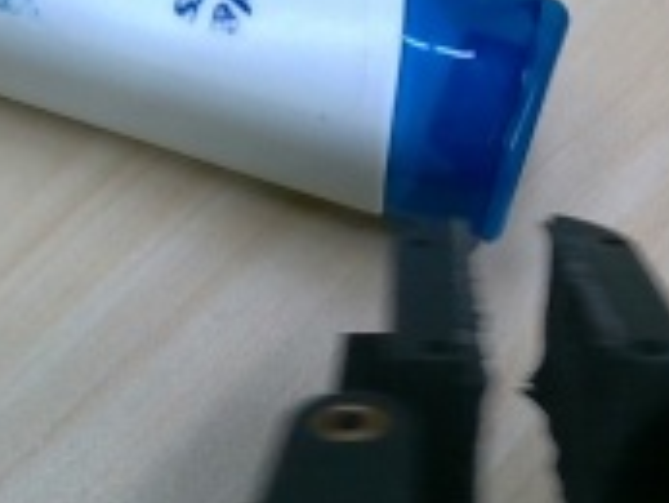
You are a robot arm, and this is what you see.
the surface at (280, 319) to the surface at (581, 423) straight line - 0.072 m
direct distance the surface at (291, 392)–the surface at (175, 207) - 0.042 m
camera-nearest of the surface at (643, 427) and the surface at (175, 207) - the surface at (643, 427)
nearer of the surface at (404, 106) and the surface at (581, 423) - the surface at (581, 423)
the surface at (291, 392) depth - 0.140 m
